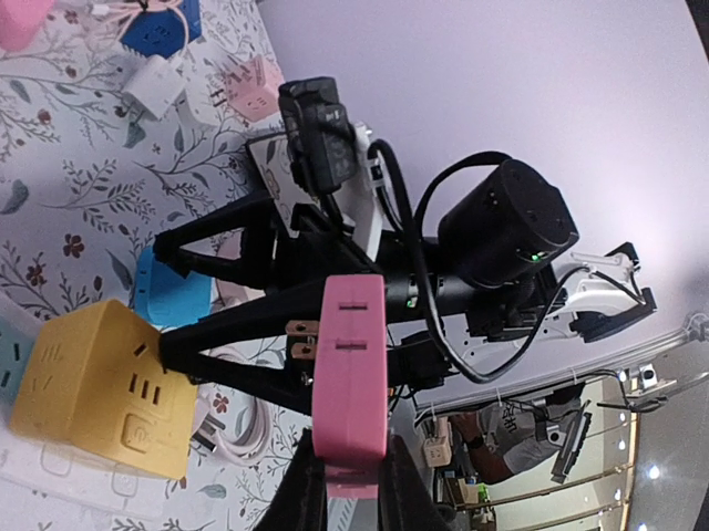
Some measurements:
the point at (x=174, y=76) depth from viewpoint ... 27.1cm.
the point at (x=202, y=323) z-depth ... 14.0cm.
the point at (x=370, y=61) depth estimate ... 67.2cm.
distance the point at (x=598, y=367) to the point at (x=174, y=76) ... 92.9cm.
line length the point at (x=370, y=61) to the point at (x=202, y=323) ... 68.2cm.
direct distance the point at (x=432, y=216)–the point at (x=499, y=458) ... 101.8cm.
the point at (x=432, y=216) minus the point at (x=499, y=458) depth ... -46.8cm.
